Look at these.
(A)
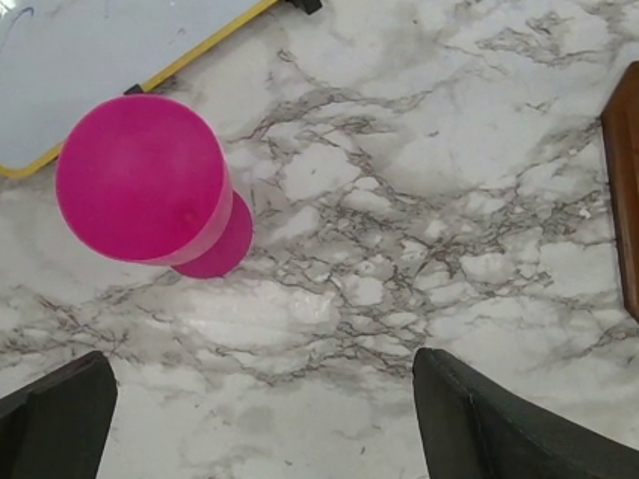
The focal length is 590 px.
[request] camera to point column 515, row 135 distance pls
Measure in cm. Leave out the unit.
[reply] 46.1
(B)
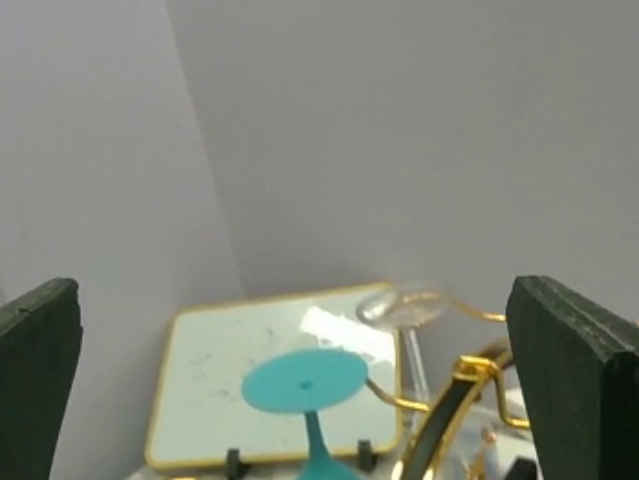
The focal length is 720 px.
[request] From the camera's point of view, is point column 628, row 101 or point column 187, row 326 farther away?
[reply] point column 187, row 326
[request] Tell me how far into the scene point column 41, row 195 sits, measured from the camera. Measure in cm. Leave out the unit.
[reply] 80.7
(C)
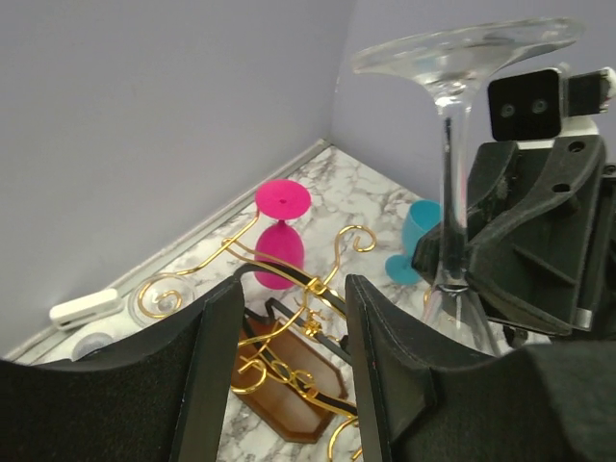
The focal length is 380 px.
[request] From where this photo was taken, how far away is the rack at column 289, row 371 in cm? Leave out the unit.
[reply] 50.7
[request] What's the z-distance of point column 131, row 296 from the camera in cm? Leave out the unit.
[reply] 67.5
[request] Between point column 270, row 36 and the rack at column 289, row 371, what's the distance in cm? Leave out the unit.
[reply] 56.3
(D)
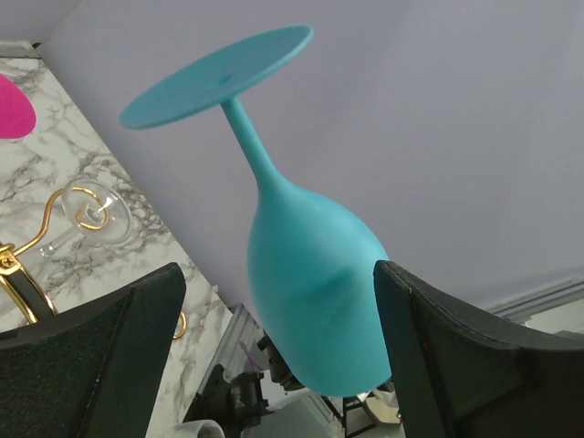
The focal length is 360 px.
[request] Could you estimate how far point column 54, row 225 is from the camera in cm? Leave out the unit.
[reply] 58.7
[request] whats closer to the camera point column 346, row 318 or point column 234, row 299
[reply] point column 346, row 318
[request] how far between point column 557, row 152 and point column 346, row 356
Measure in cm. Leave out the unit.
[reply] 73.9
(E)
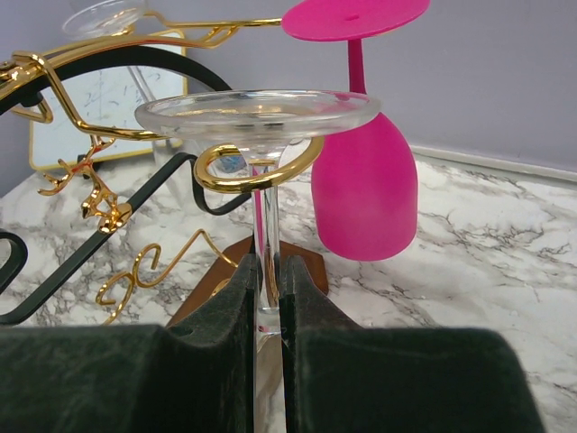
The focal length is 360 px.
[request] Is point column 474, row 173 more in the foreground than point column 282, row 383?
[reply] No.
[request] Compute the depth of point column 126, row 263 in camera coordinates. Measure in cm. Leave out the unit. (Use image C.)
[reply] 70.0
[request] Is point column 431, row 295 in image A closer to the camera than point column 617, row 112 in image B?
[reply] Yes.
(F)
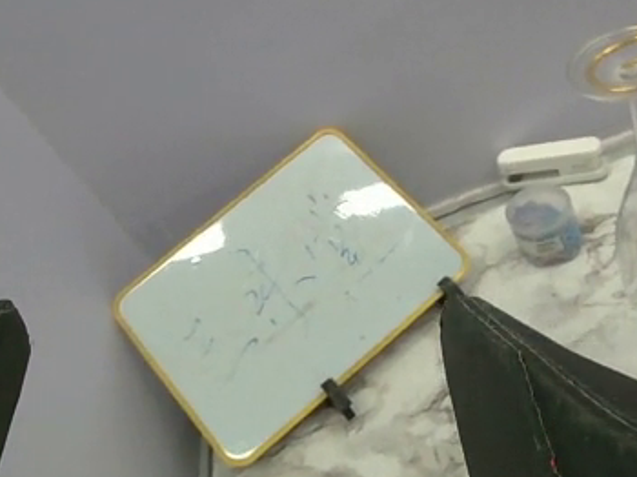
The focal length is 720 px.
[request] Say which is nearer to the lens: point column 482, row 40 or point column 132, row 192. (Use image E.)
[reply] point column 482, row 40
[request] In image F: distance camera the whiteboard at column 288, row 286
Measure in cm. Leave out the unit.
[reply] 69.5
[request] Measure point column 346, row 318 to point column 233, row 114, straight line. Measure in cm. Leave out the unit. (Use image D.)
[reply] 10.3
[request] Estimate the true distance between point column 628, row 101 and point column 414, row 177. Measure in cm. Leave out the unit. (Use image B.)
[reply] 24.7
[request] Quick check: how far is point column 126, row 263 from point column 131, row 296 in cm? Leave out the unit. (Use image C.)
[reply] 6.7
